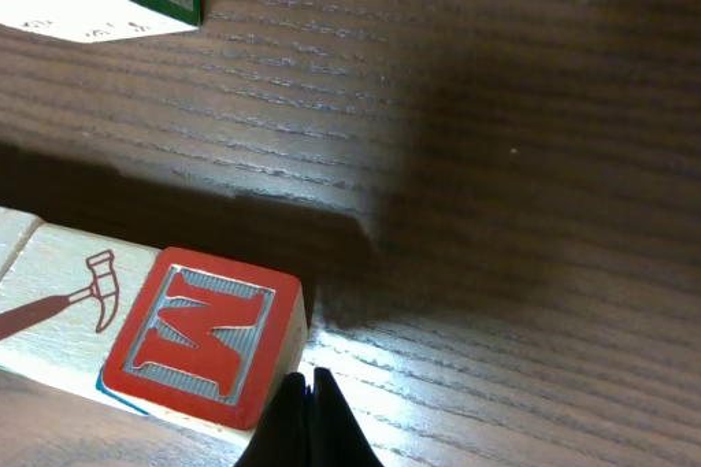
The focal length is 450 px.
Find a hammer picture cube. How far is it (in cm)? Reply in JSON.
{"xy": [44, 330], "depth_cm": 9.3}
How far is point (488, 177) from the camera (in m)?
0.091
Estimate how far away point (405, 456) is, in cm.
11.5
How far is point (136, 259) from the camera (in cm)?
9.8
